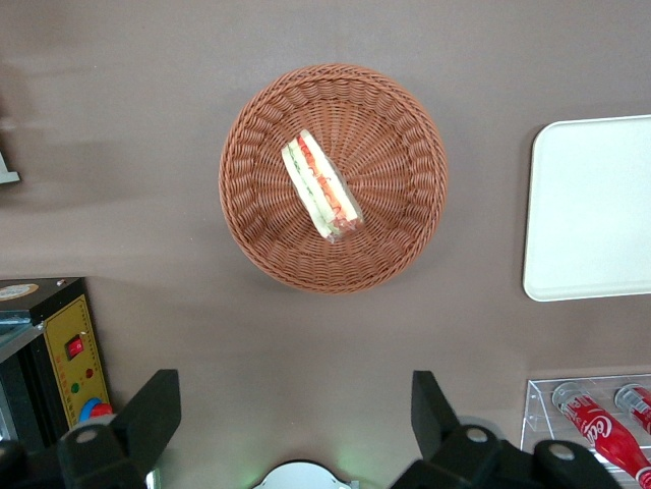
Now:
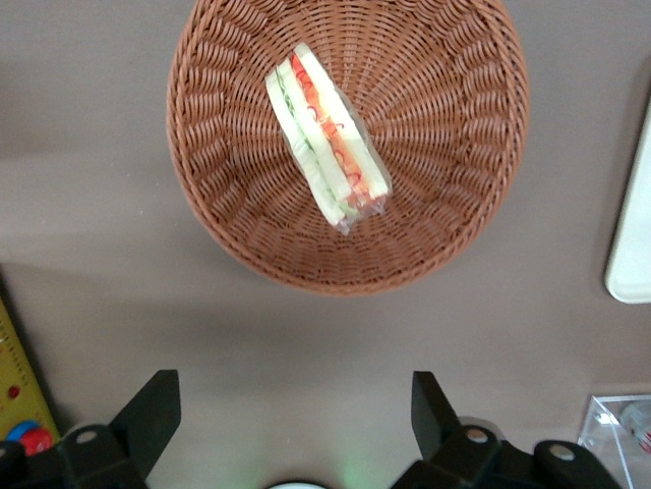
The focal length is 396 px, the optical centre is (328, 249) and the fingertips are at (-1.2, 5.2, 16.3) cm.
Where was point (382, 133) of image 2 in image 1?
[357, 184]
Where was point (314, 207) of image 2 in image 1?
[312, 232]
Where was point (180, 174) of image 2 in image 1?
[225, 210]
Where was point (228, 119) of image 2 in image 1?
[255, 175]
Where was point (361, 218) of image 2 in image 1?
[342, 234]
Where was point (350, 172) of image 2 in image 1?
[334, 206]
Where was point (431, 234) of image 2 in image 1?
[393, 250]
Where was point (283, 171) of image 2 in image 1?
[291, 209]
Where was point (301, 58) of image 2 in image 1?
[304, 138]
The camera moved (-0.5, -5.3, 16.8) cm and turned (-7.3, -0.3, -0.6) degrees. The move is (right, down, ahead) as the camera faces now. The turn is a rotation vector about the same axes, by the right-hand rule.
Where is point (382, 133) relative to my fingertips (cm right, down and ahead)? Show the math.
In image 1: (357, 184)
Lens distortion: small
With the camera's turn undone = (357, 184) rotated by (7.3, 0.3, 0.6) degrees = (361, 131)
Parallax in x = 361 − 382 = -21 px
Pixels from centre = 361 − 328 = 33 px
Depth = (focal length × move right − pixels from centre × move ahead) ÷ parallax = (396 × (-0.5) − 33 × 16.8) ÷ (-21) = (-198 − 554.4) ÷ (-21) = -752.4 ÷ (-21) = 35.8 cm
Right of the camera = (x − centre x) × depth ÷ focal length = (382 − 328) × 35.8 ÷ 396 = 4.9 cm
Down from the camera = (y − centre y) × depth ÷ focal length = (133 − 249) × 35.8 ÷ 396 = -10.5 cm
From the fingertips = (right, down, depth) − fingertips = (4.9, -10.5, 35.8) − (-1.2, 5.2, 16.3) = (6.1, -15.7, 19.5) cm
Between the fingers? no
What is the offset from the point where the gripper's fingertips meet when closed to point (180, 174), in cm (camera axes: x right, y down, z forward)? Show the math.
In image 1: (225, 210)
Lens distortion: small
With the camera's turn undone = (225, 210) rotated by (7.3, 0.3, 0.6) degrees = (226, 157)
Parallax in x = 226 − 180 = 46 px
Pixels from centre = 226 − 328 = -102 px
Depth = (focal length × move right − pixels from centre × move ahead) ÷ parallax = (396 × (-0.5) − (-102) × 16.8) ÷ 46 = (-198 − (-1713.6)) ÷ 46 = 1515.6 ÷ 46 = 32.9 cm
Right of the camera = (x − centre x) × depth ÷ focal length = (180 − 328) × 32.9 ÷ 396 = -12.3 cm
Down from the camera = (y − centre y) × depth ÷ focal length = (174 − 249) × 32.9 ÷ 396 = -6.2 cm
From the fingertips = (right, down, depth) − fingertips = (-12.3, -6.2, 32.9) − (-1.2, 5.2, 16.3) = (-11.1, -11.4, 16.6) cm
Between the fingers? no
